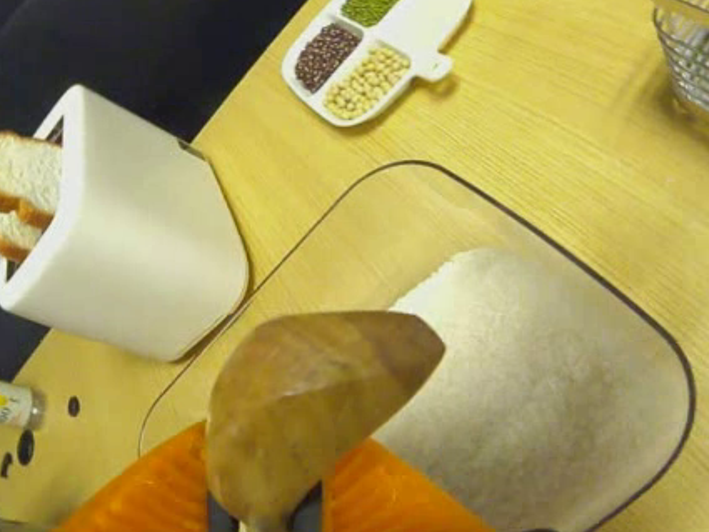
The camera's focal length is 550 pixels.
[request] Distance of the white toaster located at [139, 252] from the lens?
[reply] Around 32.4 centimeters.
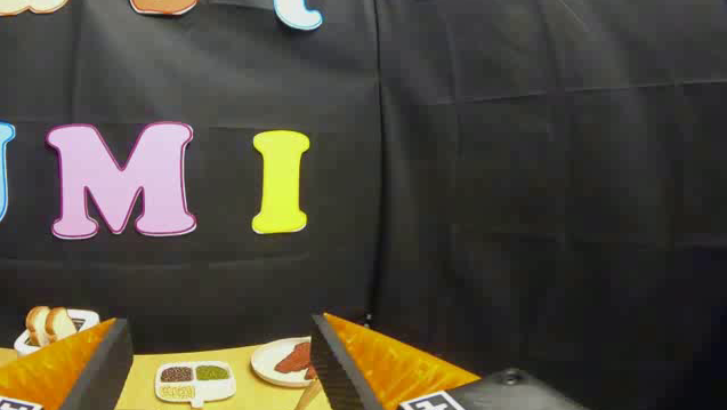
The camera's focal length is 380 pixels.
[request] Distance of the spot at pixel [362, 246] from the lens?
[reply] Around 122.3 centimeters.
